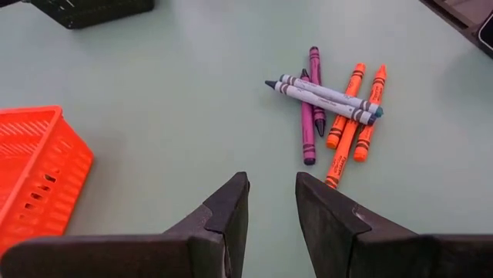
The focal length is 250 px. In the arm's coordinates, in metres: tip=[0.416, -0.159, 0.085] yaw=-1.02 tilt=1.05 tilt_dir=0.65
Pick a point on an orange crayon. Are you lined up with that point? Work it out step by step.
Orange crayon: pixel (357, 77)
Spot straight below the gripper: (284, 237)
Error right in the image ≈ 0.072 m
Error up in the image ≈ 0.114 m
Image right, in the arm's axes = (cos(yaw), sin(yaw)) = (cos(-1.02), sin(-1.02)) = (0.523, -0.852)
Image up, in the arm's axes = (-sin(yaw), cos(yaw)) = (0.852, 0.523)
Move = error right × image right + error up × image up = 0.072 × (0.523, -0.852) + 0.114 × (0.852, 0.523) = (0.135, -0.002) m
New position = tip + move = (0.416, -0.159) + (0.135, -0.002) = (0.551, -0.161) m
Distance to move = √(0.135² + (-0.002)²) = 0.135 m
Lined up (within 0.02 m)? 0.135 ≥ 0.02, so no
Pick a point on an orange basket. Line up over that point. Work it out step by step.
Orange basket: pixel (45, 154)
Spot straight below the gripper: (284, 237)
Error right in the image ≈ -0.154 m
Error up in the image ≈ 0.046 m
Image right, in the arm's axes = (cos(yaw), sin(yaw)) = (cos(-1.02), sin(-1.02)) = (0.523, -0.852)
Image up, in the arm's axes = (-sin(yaw), cos(yaw)) = (0.852, 0.523)
Move = error right × image right + error up × image up = -0.154 × (0.523, -0.852) + 0.046 × (0.852, 0.523) = (-0.041, 0.155) m
New position = tip + move = (0.416, -0.159) + (-0.041, 0.155) = (0.375, -0.004) m
Distance to move = √((-0.041)² + 0.155²) = 0.160 m
Lined up to begin with (within 0.02 m)? 0.160 ≥ 0.02, so no
